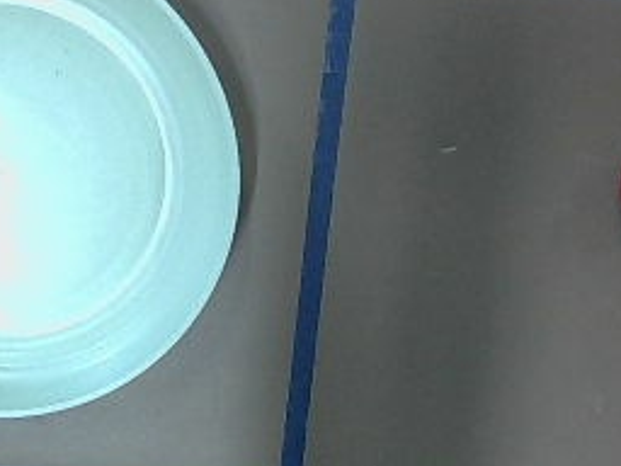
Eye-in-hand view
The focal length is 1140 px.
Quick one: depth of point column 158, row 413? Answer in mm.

496 mm

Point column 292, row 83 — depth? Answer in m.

0.470 m

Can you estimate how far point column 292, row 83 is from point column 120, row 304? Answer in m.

0.116 m

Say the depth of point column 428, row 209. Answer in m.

0.485 m

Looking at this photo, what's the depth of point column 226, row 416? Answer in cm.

49.8 cm

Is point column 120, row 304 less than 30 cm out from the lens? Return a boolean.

False

